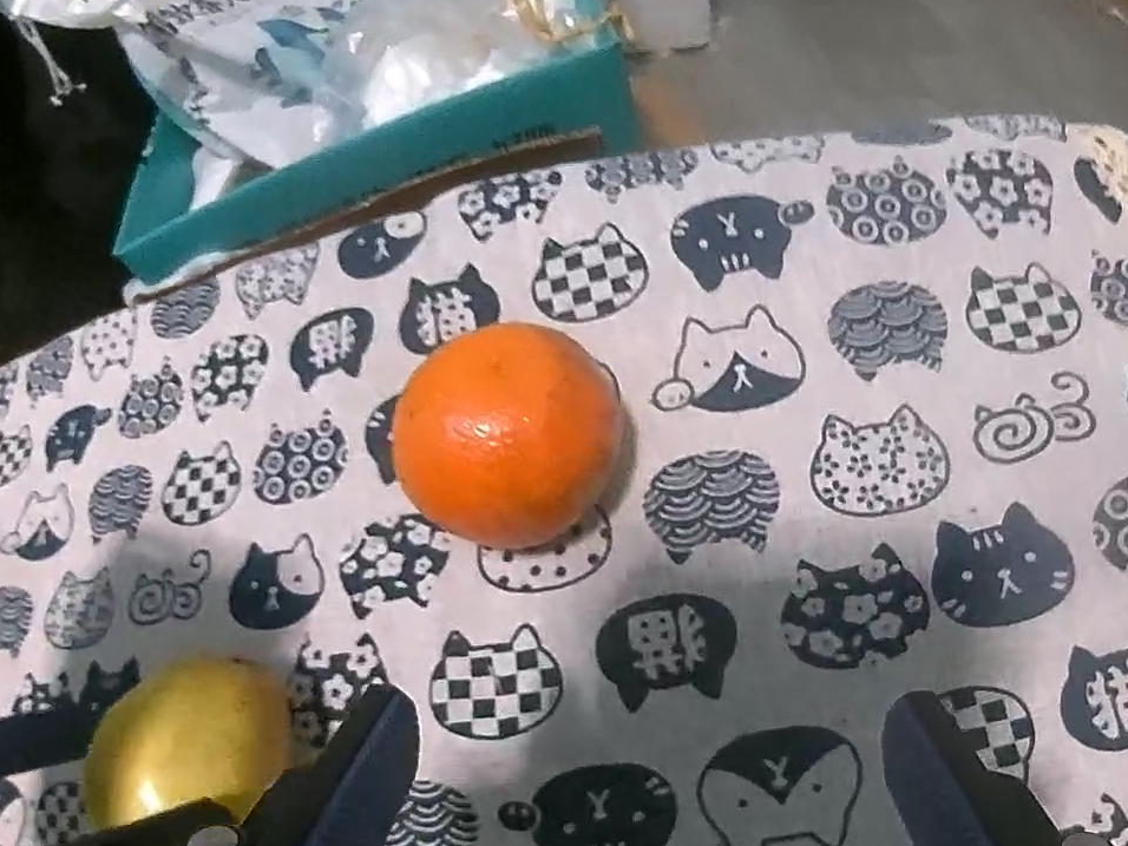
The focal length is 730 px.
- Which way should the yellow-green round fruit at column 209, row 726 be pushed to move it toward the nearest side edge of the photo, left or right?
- left
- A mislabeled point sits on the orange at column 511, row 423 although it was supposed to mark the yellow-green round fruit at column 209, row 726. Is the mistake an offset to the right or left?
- right
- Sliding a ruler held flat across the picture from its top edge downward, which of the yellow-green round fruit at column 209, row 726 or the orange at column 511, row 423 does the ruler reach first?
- the orange
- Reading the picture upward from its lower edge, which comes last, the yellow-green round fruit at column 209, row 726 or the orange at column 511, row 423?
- the orange
